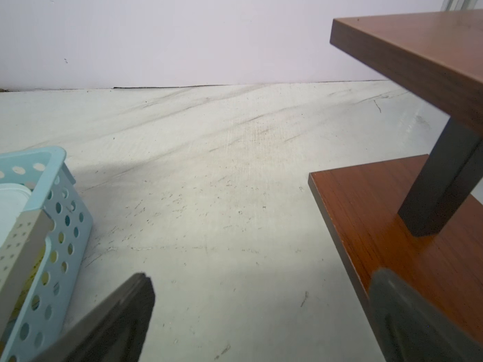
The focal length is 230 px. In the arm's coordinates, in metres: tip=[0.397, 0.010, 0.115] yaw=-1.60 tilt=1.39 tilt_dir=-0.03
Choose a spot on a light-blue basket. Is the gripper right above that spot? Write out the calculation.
Light-blue basket: at (73, 218)
Where the gripper would land: (263, 361)
Error right in the picture ≈ -0.161 m
Error up in the picture ≈ 0.079 m
Picture right, in the arm's axes = (cos(yaw), sin(yaw)) = (cos(-1.60), sin(-1.60)) = (-0.029, -1.000)
Picture up, in the arm's axes = (-sin(yaw), cos(yaw)) = (1.000, -0.029)
Move = error right × picture right + error up × picture up = -0.161 × (-0.029, -1.000) + 0.079 × (1.000, -0.029) = (0.084, 0.159) m
New position = tip + move = (0.397, 0.010) + (0.084, 0.159) = (0.481, 0.169) m
Distance to move = √(0.084² + 0.159²) = 0.180 m
Lined up (within 0.02 m)? 0.180 ≥ 0.02, so no
